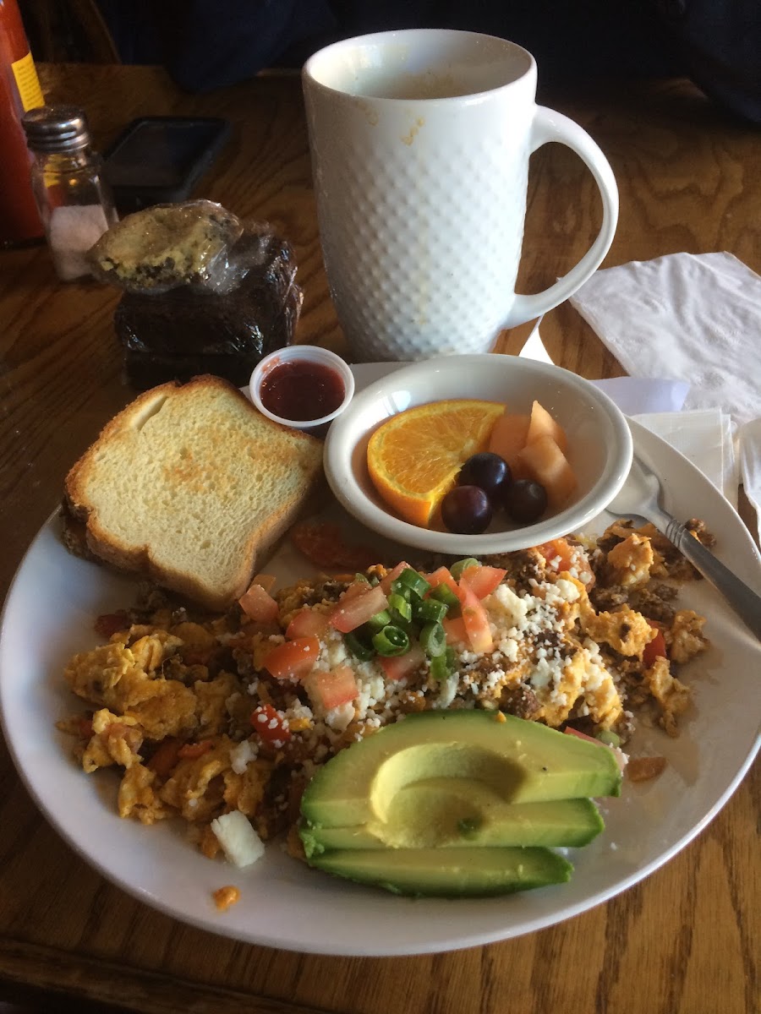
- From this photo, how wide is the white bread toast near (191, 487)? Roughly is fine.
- 10 centimeters, roughly.
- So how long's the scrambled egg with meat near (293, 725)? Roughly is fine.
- I'd guess 21 centimeters.
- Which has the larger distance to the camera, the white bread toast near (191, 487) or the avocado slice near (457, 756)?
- The more distant is the white bread toast.
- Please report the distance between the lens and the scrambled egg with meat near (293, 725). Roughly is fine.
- Depth: 39 centimeters.
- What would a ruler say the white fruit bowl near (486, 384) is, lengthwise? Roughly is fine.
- Looks like 12 centimeters.
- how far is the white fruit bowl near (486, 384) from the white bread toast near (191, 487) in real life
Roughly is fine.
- Looks like 13 centimeters.
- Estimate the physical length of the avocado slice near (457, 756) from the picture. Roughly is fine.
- My estimate is 9 centimeters.
